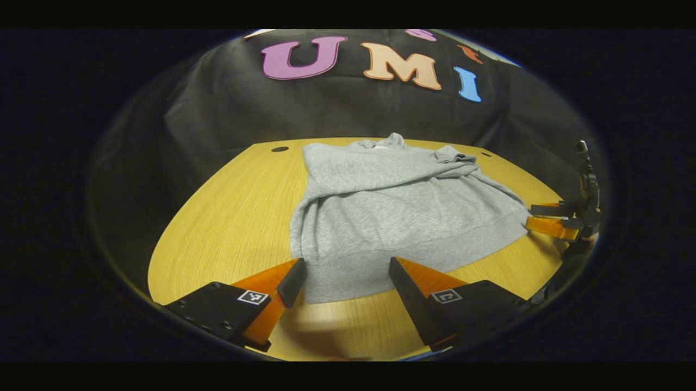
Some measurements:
**What distance separates the spot at (258, 129) from the camera in cm? A rough figure will do.**
54 cm

**Please identify which of the spot at (272, 245) and the spot at (241, 270) is nearest the camera.**
The spot at (241, 270)

**I want to know how far the spot at (235, 214) is from the spot at (318, 200). Measure in cm. A rough figure will do.**
13 cm

**distance camera the spot at (270, 321)
Measure in cm. A rough figure will do.**
6 cm

**Depth to the spot at (235, 214), please. Measure in cm. A rough figure will do.**
21 cm

**Estimate depth: the spot at (293, 241). Measure in cm. A rough figure will do.**
16 cm

**depth from camera for the spot at (318, 200)
Measure in cm. A rough figure will do.**
23 cm

**How far is the spot at (270, 321) away from the spot at (241, 270) in cm? A rough figure will do.**
10 cm

